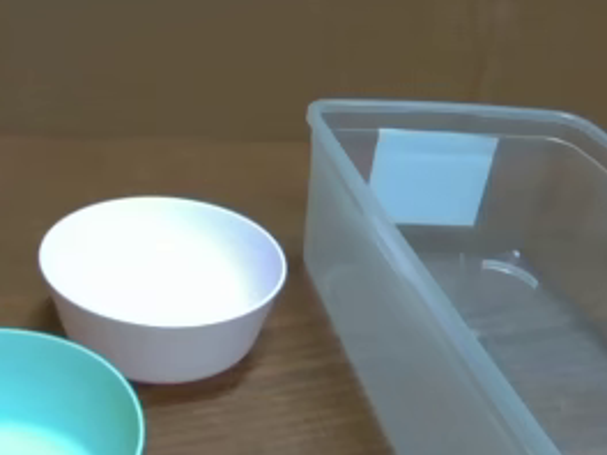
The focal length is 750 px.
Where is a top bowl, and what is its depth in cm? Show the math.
Pixel: (162, 267)
Edge pixels: (51, 230), (256, 332)
Size in pixels = √((256 - 51)² + (332 - 230)²) = 229 px
True size ≈ 11.6 cm
Depth = focal length × true size / size in pixels = 750 × 11.6 / 229 = 38.0 cm
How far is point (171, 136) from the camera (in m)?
0.60
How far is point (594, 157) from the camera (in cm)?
44.2
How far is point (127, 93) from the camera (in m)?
0.57
